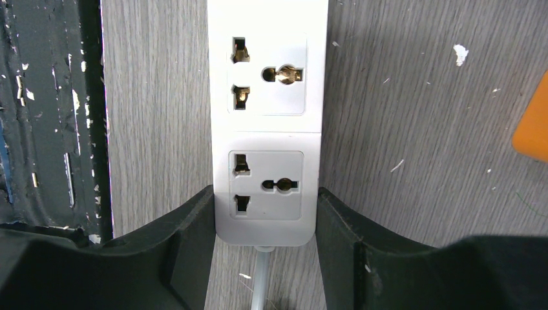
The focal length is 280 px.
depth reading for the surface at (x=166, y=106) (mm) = 163
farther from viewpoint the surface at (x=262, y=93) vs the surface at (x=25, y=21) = surface at (x=25, y=21)
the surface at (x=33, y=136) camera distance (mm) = 177
